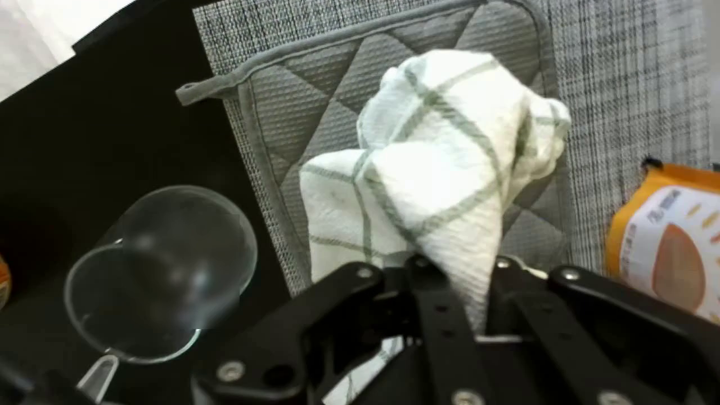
**I need to know which is nearer the camera, the point at (234, 102) or the point at (61, 288).
a. the point at (61, 288)
b. the point at (234, 102)**
b

**I want to know how far the point at (671, 181) is from the camera.
a. 41.7 centimeters
b. 14.5 centimeters
c. 20.6 centimeters
d. 29.3 centimeters**
d

**What distance is the point at (97, 317) from the camera at?
a. 22.0 centimeters
b. 32.6 centimeters
c. 48.5 centimeters
d. 14.8 centimeters**
a

**If I'm looking through this camera, how far away is the point at (106, 180)?
a. 14.4 centimeters
b. 20.8 centimeters
c. 9.9 centimeters
d. 30.2 centimeters**
d

